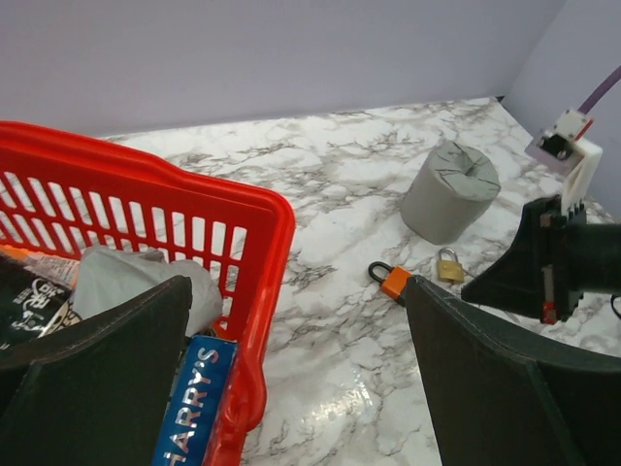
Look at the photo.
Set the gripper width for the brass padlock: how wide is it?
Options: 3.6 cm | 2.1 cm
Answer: 3.6 cm
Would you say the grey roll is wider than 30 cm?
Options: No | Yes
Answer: No
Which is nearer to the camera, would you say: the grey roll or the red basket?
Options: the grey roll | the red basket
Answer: the red basket
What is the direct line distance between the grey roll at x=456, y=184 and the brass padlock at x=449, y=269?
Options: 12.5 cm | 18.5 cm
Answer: 12.5 cm
